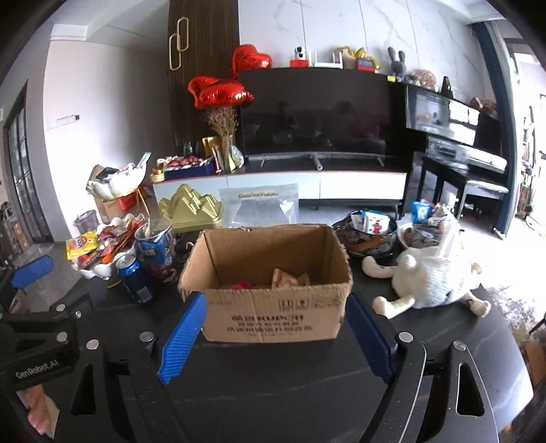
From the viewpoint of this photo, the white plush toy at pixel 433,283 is 12 inches away.
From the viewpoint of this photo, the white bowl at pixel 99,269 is 14 inches away.
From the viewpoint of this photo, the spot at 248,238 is 15 inches away.
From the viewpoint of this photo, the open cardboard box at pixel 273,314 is 11 inches away.
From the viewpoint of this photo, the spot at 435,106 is 43 inches away.
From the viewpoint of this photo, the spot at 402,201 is 56 inches away.
